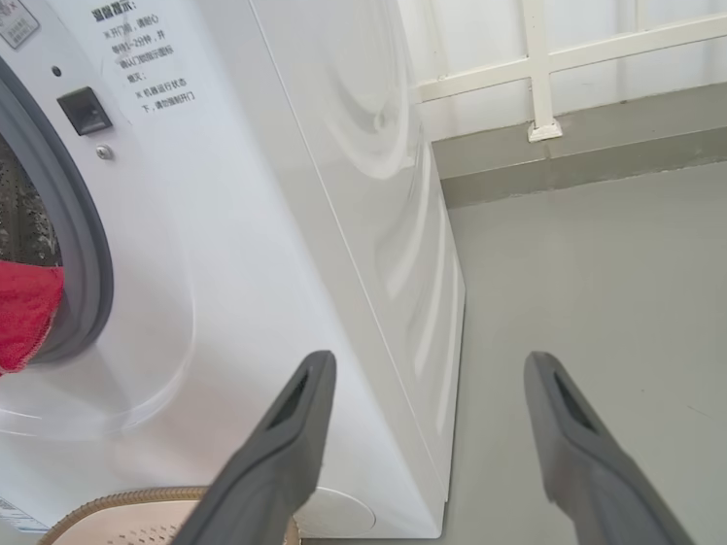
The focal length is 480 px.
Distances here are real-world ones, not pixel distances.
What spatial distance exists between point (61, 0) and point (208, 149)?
0.276ft

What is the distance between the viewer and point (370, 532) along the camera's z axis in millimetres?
477

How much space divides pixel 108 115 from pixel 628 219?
34.62 inches

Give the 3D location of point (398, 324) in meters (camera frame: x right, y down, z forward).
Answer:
(0.032, 0.048, 0.429)

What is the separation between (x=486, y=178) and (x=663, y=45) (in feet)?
1.54

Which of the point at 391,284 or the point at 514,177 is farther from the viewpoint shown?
the point at 514,177

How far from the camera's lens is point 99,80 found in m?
0.27

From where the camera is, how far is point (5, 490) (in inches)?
22.87

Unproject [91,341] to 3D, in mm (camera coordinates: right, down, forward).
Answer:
(-219, 57, 406)

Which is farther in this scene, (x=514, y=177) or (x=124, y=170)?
(x=514, y=177)

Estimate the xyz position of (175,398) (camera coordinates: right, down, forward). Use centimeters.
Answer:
(-15.1, 10.3, 39.4)

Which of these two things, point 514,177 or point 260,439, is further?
point 514,177

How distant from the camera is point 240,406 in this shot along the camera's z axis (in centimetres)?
38.4

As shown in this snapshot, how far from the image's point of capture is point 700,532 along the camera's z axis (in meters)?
0.39

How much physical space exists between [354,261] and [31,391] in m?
0.35

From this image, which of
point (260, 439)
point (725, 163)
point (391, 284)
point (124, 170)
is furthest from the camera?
point (725, 163)

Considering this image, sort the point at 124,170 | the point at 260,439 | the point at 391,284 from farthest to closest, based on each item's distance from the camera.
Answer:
the point at 391,284
the point at 124,170
the point at 260,439

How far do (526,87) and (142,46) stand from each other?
42.96 inches

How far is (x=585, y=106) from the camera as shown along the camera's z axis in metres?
1.18

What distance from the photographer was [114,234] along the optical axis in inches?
13.14

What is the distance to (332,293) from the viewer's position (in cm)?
31.0

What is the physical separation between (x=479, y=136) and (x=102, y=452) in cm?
109.9

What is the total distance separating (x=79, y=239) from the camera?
1.111ft
